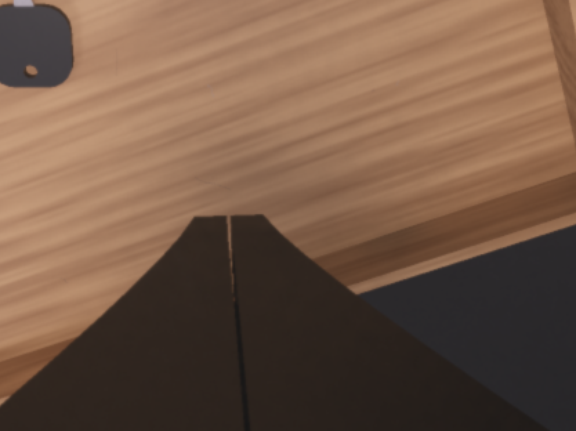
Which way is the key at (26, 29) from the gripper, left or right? left
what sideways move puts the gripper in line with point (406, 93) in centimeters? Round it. right by 6cm
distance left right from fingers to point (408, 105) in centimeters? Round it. right by 6cm
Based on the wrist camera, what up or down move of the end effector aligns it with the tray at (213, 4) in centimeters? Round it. up by 2cm
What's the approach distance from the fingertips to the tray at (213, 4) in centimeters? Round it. ~9cm
